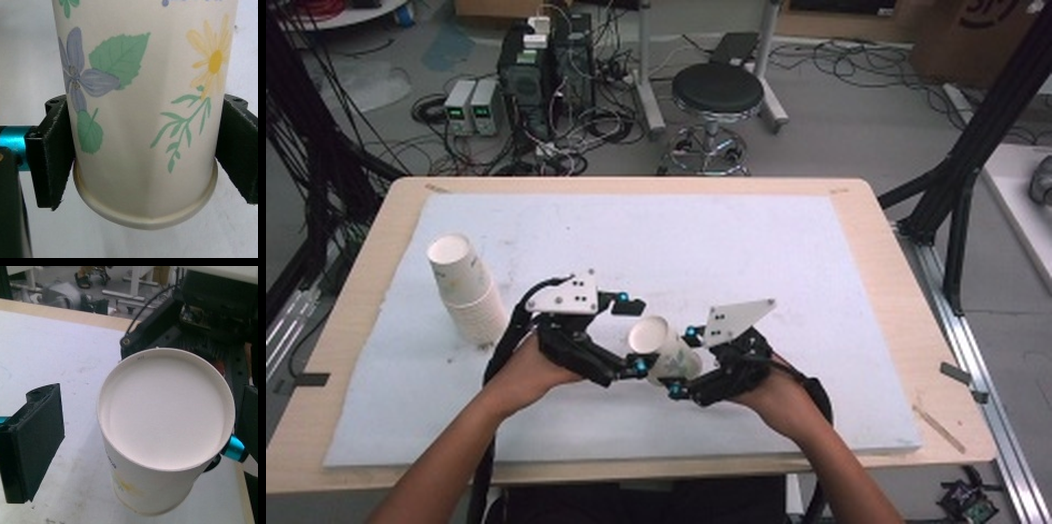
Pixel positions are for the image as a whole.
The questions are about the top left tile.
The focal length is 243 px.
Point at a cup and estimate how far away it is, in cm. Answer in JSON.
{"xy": [145, 102], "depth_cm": 6.9}
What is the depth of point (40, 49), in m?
0.249
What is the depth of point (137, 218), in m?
0.086
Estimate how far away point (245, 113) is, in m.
0.089
